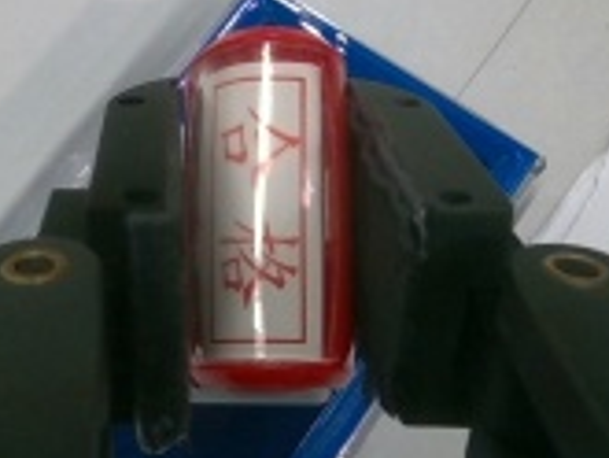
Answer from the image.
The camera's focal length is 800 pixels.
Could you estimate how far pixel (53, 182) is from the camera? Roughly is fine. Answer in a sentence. It's roughly 0.20 m from the lens.
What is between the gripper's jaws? A red object with a white label
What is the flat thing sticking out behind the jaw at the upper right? It is a flat, shiny blue object with a straight edge and a corner, possibly a folder or a box.
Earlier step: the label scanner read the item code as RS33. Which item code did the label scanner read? RS33
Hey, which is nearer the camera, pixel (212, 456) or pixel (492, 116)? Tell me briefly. Pixel (212, 456), by the look of it.
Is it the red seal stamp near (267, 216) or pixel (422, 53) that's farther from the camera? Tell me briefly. Probably pixel (422, 53).
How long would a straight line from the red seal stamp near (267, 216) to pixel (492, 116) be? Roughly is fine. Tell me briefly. 0.13 m
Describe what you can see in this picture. Two dark gripper jaws are on either side of a red, rounded object with a clear glossy cover and a white label bearing red Chinese characters. Beneath it is something flat and blue with a shiny surface. The background is a pale surface with some white, paper-like material at the edges.
